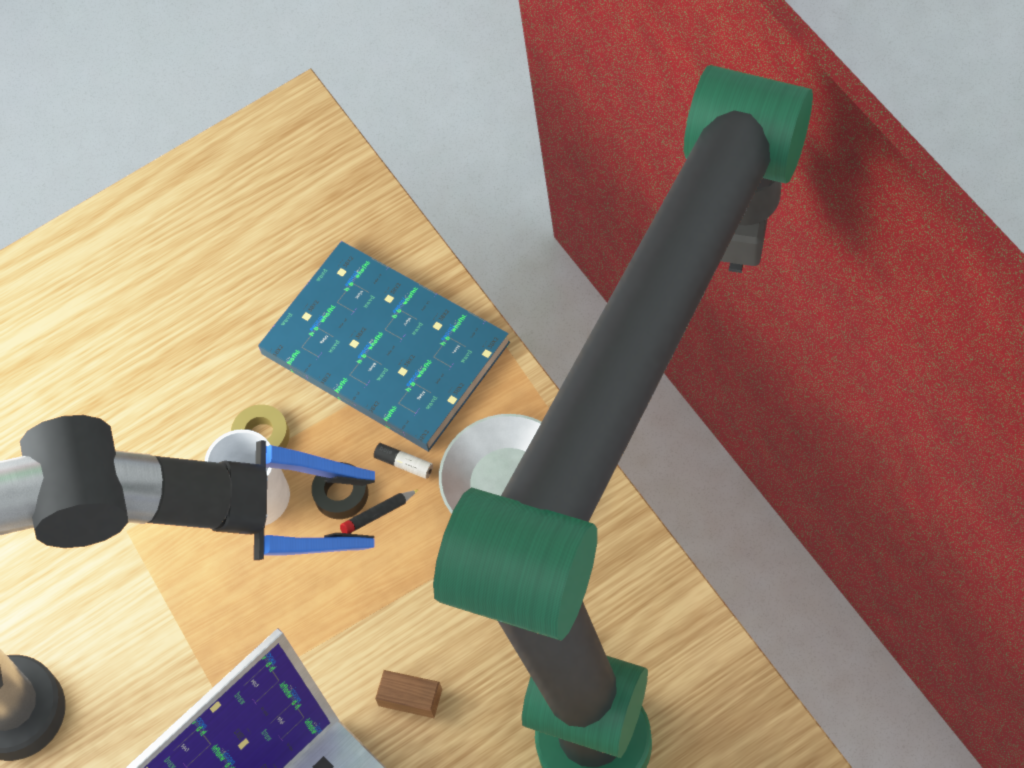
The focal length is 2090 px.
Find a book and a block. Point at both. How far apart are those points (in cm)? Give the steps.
Book: at (384, 345), depth ≈ 234.1 cm
Block: at (408, 694), depth ≈ 214.4 cm
Difference across the image ≈ 36.4 cm
Depth difference = 234.1 - 214.4 = 19.7 cm
Distance = sqrt(difference across the image^2 + depth difference^2) = sqrt(36.4^2 + 19.7^2) = 41.4 cm
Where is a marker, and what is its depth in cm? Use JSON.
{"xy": [376, 512], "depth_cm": 200.1}
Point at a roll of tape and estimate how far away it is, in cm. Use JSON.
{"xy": [339, 506], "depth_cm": 225.8}
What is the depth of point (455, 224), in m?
3.270
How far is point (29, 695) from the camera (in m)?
2.153
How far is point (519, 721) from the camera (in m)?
2.148
